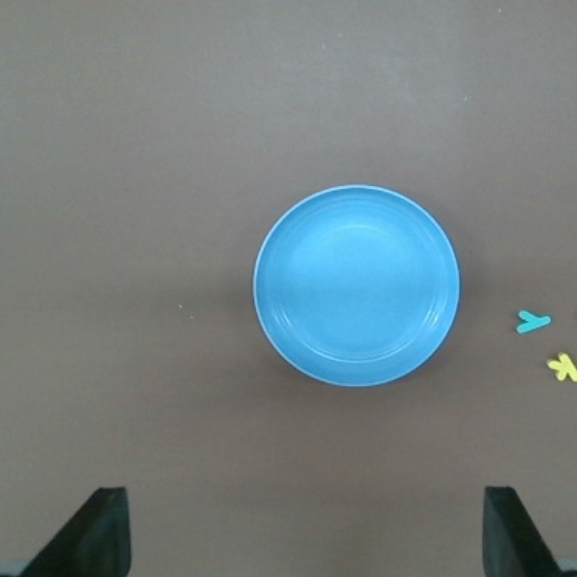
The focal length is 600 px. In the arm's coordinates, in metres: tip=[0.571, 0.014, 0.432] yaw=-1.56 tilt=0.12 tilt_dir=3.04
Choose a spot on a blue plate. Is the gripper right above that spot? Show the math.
Blue plate: pixel (357, 267)
Spot straight below the gripper: (341, 245)
Offset right in the image ≈ 0.015 m
Offset up in the image ≈ -0.023 m
Image right, in the arm's axes = (cos(yaw), sin(yaw)) = (cos(-1.56), sin(-1.56)) = (0.011, -1.000)
Image up, in the arm's axes = (-sin(yaw), cos(yaw)) = (1.000, 0.011)
Move = offset right × image right + offset up × image up = 0.015 × (0.011, -1.000) + (-0.023) × (1.000, 0.011) = (-0.023, -0.015) m
Target = tip + move = (0.571, 0.014) + (-0.023, -0.015) = (0.548, -0.001) m
Length of the move = √((-0.023)² + (-0.015)²) = 0.027 m
Lined up (within 0.02 m)? 0.027 ≥ 0.02, so no
